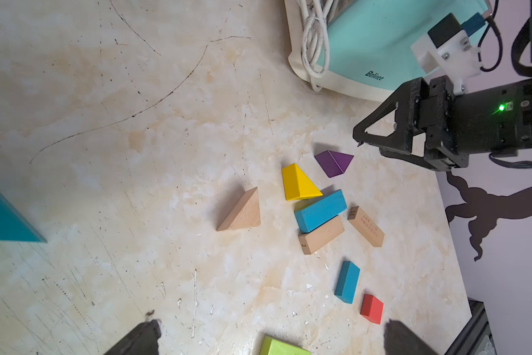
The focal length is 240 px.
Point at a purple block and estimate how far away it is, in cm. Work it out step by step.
Location: (333, 161)
Edge pixels: (321, 167), (350, 154)
Size in the image = √((350 - 321)² + (167 - 154)²) = 32 px
True size ≈ 4.6 cm
Distance = focal length × true size / size in the image = 240 × 4.6 / 32 = 34.5 cm
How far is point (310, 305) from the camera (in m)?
0.32
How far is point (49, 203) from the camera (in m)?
0.19
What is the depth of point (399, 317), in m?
0.42
